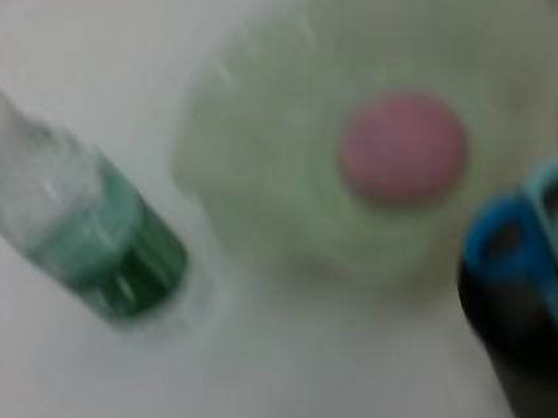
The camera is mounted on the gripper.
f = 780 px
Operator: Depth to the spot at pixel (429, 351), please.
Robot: 35.1 centimeters.
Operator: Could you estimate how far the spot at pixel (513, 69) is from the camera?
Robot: 41.5 centimeters.
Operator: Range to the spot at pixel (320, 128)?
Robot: 44.4 centimeters.
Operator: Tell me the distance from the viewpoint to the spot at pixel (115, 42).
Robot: 56.9 centimeters.
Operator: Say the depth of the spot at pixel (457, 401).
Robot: 33.4 centimeters.
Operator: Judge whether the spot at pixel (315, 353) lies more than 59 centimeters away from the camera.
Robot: Nope.
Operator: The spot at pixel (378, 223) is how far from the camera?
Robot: 40.0 centimeters.
